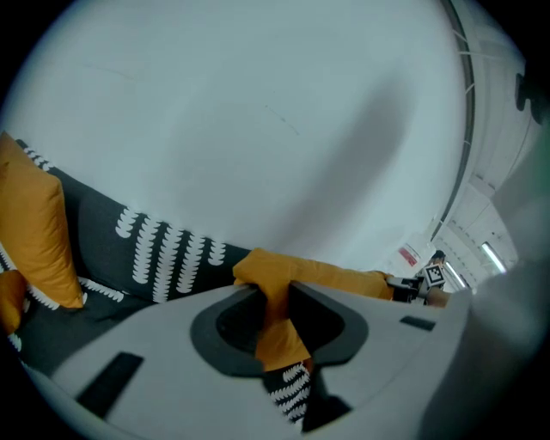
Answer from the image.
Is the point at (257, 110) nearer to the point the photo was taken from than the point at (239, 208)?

Yes

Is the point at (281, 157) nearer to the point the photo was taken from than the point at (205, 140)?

No

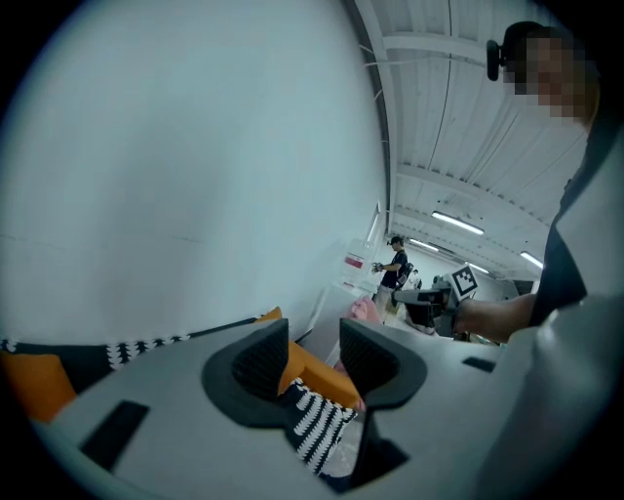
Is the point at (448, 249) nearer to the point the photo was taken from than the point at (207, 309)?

No

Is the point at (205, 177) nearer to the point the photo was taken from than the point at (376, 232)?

Yes

